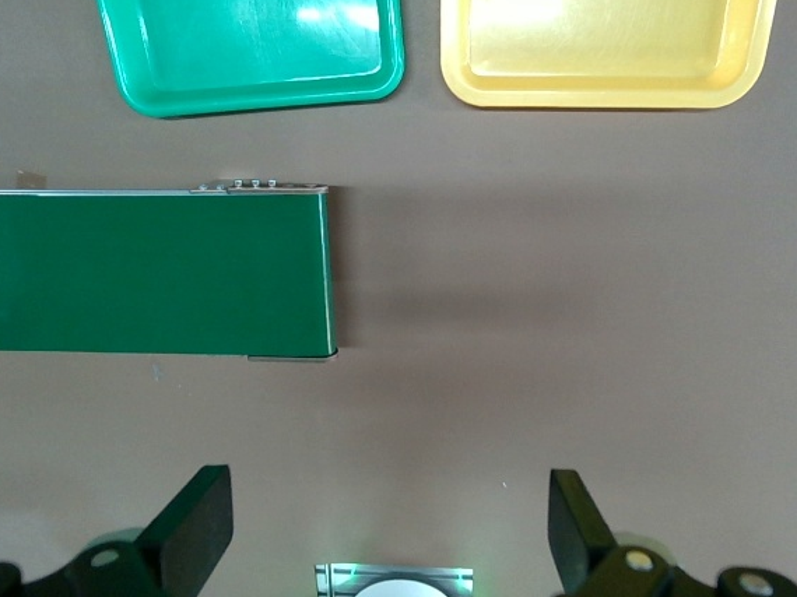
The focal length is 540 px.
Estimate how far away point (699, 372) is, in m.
0.564
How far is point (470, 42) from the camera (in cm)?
46.6
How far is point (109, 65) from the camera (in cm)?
48.8
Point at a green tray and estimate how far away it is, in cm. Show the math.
Location: (214, 28)
Endpoints: (105, 32), (401, 32)
Apparent span = 401 - 105 = 296 px
Physical span ≈ 25.3 cm
Depth = focal length * physical span / apparent span = 540 * 25.3 / 296 = 46.2 cm
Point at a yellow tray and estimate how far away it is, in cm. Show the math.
Location: (628, 28)
Endpoints: (442, 27), (769, 27)
Apparent span = 769 - 442 = 327 px
Physical span ≈ 26.4 cm
Depth = focal length * physical span / apparent span = 540 * 26.4 / 327 = 43.6 cm
